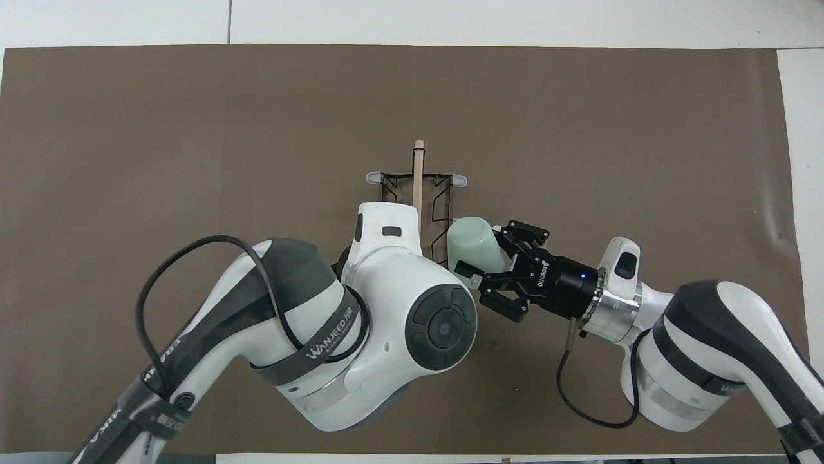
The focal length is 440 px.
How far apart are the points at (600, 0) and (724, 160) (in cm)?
40.9
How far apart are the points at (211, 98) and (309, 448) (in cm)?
70.4
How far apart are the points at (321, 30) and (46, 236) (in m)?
0.675
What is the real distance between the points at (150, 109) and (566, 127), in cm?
83.6
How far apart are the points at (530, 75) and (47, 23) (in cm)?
100.5
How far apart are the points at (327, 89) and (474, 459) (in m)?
0.765
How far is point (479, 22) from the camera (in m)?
0.911
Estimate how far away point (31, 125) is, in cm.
88.6
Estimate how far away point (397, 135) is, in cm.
88.2
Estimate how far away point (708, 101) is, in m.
0.886
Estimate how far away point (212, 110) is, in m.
0.885
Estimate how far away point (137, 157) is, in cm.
87.7
